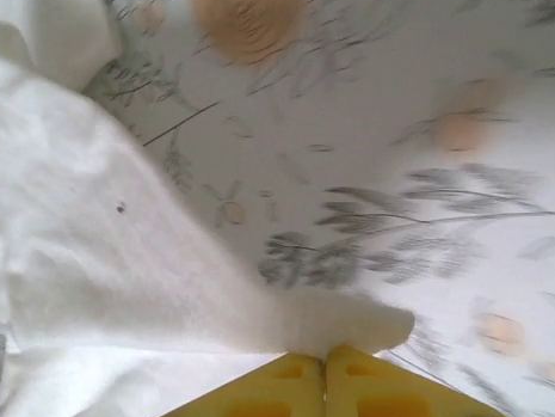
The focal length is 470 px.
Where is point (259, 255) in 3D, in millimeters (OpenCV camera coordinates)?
(-6, 18, 179)

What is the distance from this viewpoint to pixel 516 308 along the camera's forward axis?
12.8 centimetres

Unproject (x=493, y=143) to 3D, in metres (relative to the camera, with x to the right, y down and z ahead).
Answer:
(0.056, -0.017, 0.115)

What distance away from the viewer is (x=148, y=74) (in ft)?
0.581

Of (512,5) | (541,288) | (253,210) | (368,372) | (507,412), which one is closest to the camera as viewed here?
(368,372)

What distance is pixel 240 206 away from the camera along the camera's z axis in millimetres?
175

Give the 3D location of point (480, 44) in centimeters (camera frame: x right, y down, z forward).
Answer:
(5.0, -4.0, 10.8)

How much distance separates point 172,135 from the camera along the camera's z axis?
182mm

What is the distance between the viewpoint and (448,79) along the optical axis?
0.116m

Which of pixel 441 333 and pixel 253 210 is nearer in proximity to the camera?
pixel 441 333

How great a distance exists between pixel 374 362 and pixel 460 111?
0.070 metres

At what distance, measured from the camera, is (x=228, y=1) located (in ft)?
0.477

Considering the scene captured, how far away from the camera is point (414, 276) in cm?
14.3

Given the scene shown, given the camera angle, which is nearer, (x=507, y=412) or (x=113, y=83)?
(x=507, y=412)

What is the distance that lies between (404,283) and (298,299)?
5.7 cm

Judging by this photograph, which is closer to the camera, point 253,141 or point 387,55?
point 387,55

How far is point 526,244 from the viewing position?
0.392 feet

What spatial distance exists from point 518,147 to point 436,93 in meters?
0.025

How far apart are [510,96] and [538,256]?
0.143 ft

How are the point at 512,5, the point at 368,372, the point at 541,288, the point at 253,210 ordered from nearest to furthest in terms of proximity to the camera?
the point at 368,372, the point at 512,5, the point at 541,288, the point at 253,210

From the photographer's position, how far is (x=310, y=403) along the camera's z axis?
69mm

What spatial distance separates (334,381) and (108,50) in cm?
15.4

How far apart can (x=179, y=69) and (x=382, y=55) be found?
77 mm
